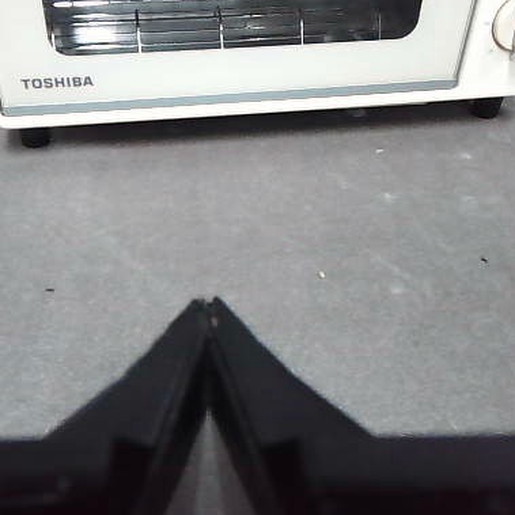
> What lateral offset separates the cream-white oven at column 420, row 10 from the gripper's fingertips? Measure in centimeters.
Roughly 12.8 cm to the right for the cream-white oven at column 420, row 10.
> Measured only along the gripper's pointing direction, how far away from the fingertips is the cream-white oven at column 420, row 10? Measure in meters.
About 0.284 m, forward only.
